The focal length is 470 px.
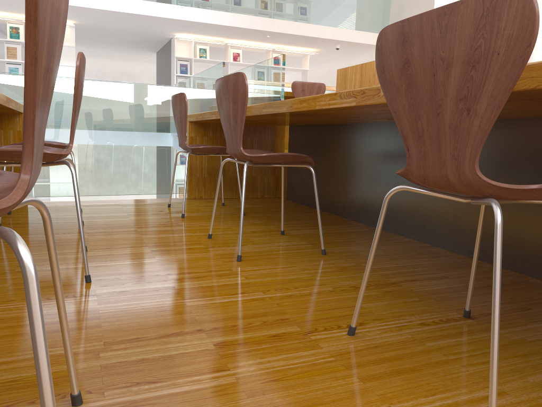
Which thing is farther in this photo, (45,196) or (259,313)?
(45,196)

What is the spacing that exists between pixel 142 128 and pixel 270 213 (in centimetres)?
113

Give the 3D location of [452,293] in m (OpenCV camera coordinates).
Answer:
(0.56, 0.28, 1.45)

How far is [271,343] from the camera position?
3.46ft

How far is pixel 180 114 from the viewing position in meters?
2.66

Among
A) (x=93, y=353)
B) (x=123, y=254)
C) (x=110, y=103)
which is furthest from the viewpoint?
(x=110, y=103)

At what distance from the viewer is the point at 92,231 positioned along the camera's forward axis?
2181 millimetres

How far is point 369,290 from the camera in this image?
146cm

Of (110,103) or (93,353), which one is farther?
(110,103)

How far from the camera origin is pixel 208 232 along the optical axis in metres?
2.26

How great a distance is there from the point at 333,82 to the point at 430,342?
11.1 metres

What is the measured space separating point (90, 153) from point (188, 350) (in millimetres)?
2437

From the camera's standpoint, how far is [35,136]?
1.48ft

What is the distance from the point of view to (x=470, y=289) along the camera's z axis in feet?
4.01

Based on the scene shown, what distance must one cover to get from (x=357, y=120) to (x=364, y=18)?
7703 millimetres

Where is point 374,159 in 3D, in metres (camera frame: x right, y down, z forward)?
(0.55, -0.24, 2.51)

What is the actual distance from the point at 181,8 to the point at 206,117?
557cm

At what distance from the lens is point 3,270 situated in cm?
153

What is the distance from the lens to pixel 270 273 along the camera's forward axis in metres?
1.60

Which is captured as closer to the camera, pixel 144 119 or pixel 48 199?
pixel 144 119

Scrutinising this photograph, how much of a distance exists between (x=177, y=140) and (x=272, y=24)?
5.65m

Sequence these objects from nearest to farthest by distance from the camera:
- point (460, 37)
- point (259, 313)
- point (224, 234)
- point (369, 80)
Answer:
1. point (460, 37)
2. point (259, 313)
3. point (224, 234)
4. point (369, 80)

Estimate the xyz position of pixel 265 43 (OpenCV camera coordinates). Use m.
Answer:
(-0.10, -3.20, 9.40)
